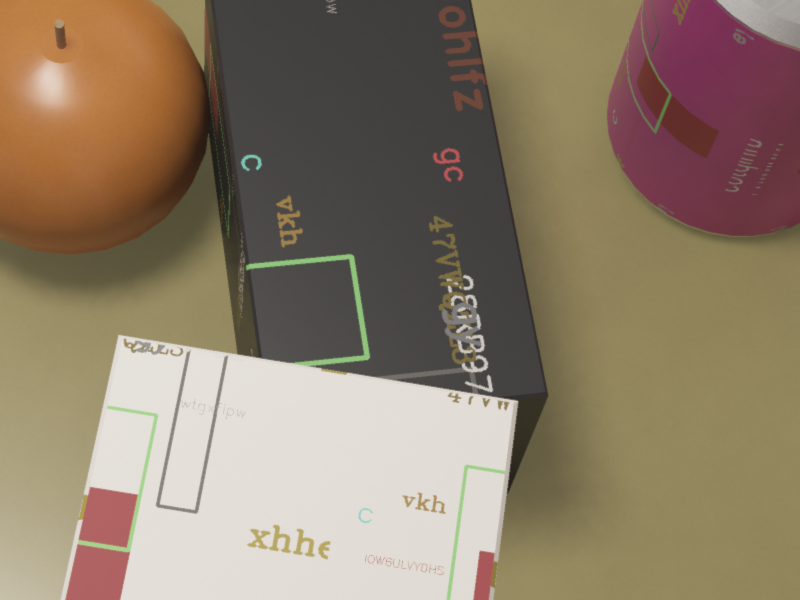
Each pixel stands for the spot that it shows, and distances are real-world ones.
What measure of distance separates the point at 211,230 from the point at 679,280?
0.449ft

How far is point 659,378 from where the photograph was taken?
58.6 centimetres

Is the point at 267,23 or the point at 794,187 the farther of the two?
the point at 794,187

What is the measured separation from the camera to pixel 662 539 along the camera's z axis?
1.855 feet

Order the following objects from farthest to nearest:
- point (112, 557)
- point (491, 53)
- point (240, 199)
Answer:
1. point (491, 53)
2. point (240, 199)
3. point (112, 557)

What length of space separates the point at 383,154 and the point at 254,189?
0.113 ft

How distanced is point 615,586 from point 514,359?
0.09 metres

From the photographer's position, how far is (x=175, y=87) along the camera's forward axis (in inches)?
21.39

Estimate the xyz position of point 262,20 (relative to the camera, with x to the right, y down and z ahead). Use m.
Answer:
(-0.036, -0.073, 0.539)

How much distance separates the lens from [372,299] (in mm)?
508

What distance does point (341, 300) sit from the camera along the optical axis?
50.7 centimetres

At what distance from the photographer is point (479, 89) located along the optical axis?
0.54 m

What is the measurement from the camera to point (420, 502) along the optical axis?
1.141 ft

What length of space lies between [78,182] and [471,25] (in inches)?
4.38

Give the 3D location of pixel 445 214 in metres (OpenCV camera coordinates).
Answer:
(0.012, -0.022, 0.520)

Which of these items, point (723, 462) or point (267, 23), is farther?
point (723, 462)

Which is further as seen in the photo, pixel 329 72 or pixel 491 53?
pixel 491 53

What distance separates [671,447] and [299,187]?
0.14 m

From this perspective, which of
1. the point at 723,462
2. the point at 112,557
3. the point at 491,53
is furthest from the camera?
the point at 491,53

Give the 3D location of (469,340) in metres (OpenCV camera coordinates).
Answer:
(0.017, 0.010, 0.505)

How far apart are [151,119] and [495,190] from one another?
0.303 ft

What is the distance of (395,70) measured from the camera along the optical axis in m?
0.54

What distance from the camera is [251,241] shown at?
0.51 metres
